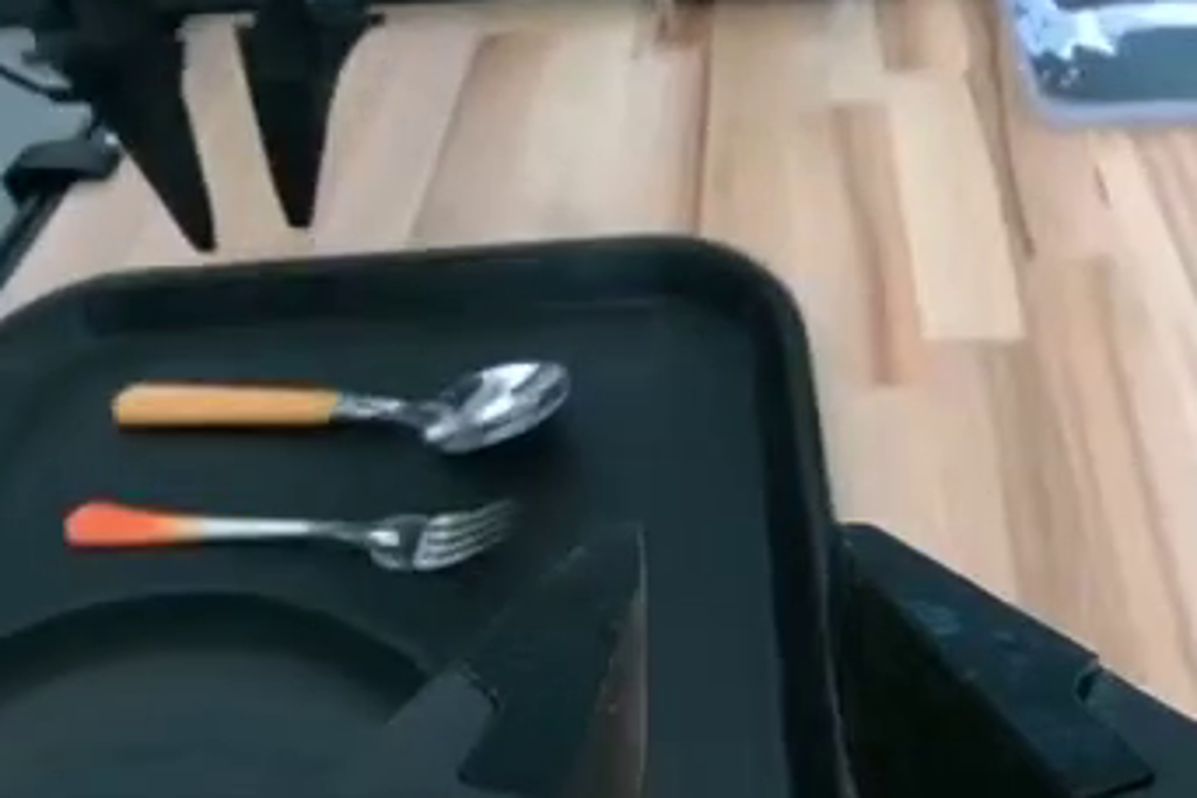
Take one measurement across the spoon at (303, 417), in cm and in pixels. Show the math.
Physical size: about 17.3 cm
Edges: (142, 426), (561, 403)
Apparent size = sqrt((561 - 142)^2 + (426 - 403)^2) = 420 px
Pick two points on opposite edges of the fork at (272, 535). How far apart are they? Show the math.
Physical size: about 16.3 cm
Edges: (68, 535), (505, 535)
Apparent size = 505 - 68 = 437 px
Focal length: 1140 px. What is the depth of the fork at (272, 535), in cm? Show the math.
Distance = focal length * physical size / apparent size = 1140 * 16.3 / 437 = 42.5 cm
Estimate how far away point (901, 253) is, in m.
0.499
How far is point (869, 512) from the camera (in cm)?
40.2
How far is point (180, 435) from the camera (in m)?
0.451
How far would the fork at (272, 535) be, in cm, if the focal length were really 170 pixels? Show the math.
Distance = focal length * physical size / apparent size = 170 * 16.3 / 437 = 6.3 cm
